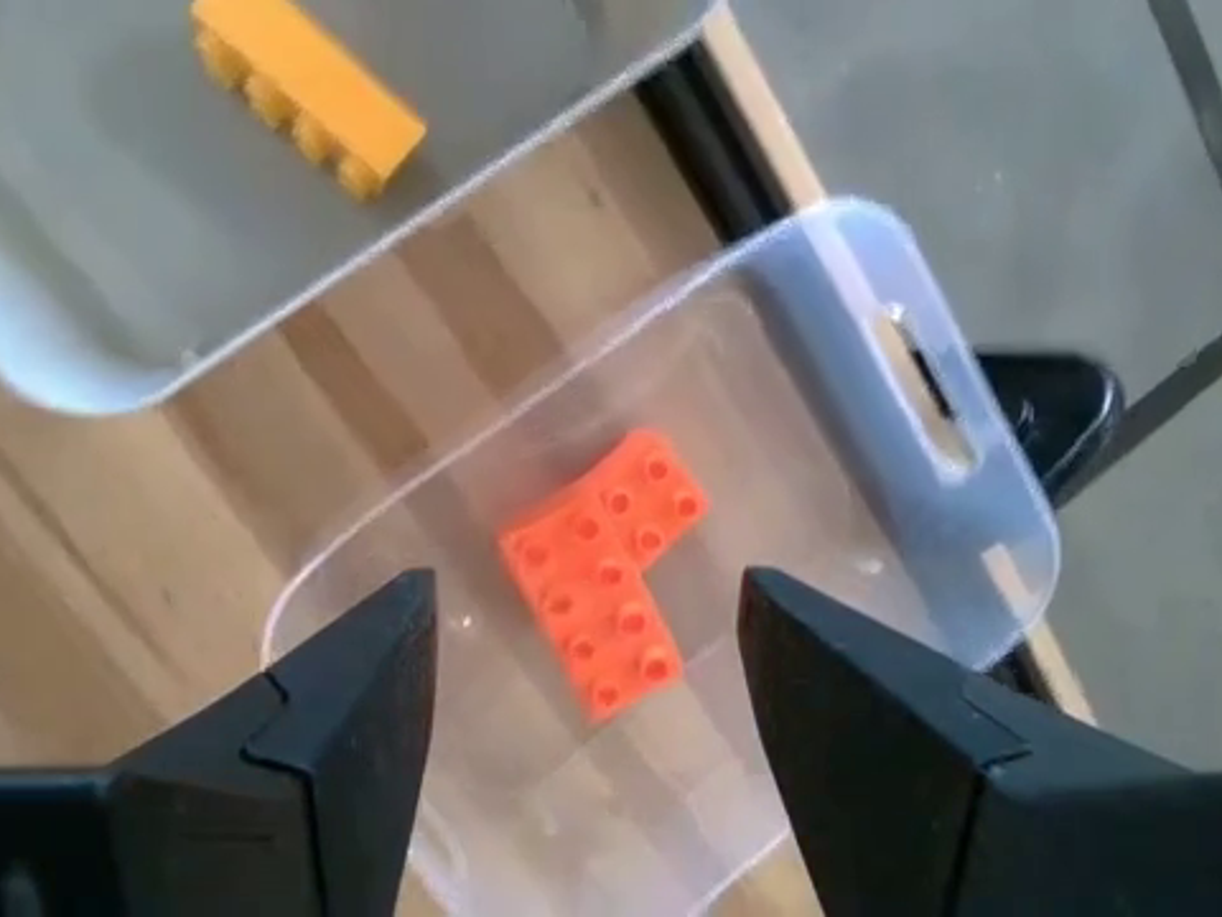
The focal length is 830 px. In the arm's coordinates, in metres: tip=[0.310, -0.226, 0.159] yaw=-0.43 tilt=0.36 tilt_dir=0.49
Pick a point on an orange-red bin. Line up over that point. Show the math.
Orange-red bin: at (887, 332)
Going straight down, the gripper lands at: (438, 480)
Error right in the picture ≈ 0.123 m
Error up in the picture ≈ 0.046 m
Picture right, in the arm's axes = (cos(yaw), sin(yaw)) = (cos(-0.43), sin(-0.43)) = (0.909, -0.417)
Picture up, in the arm's axes = (-sin(yaw), cos(yaw)) = (0.417, 0.909)
Move = error right * picture right + error up * picture up = 0.123 * (0.909, -0.417) + 0.046 * (0.417, 0.909) = (0.131, -0.009) m
Goal = tip + move = (0.310, -0.226) + (0.131, -0.009) = (0.441, -0.235) m
Distance to move = sqrt(0.131^2 + (-0.009)^2) = 0.131 m
Lined up before the move (within 0.02 m)? 0.131 >= 0.02, so no
